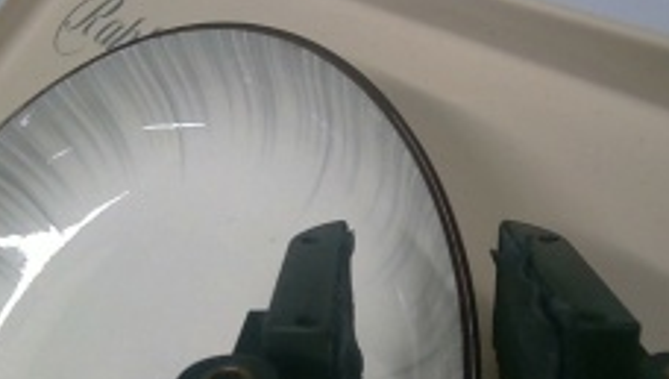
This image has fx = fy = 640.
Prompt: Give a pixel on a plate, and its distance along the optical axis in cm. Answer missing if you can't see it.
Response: 112,324, 17 cm

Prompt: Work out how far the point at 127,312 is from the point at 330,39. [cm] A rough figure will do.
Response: Approximately 9 cm.

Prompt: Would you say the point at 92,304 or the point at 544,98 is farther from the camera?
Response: The point at 92,304.

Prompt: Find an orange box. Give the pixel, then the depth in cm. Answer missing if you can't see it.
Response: missing

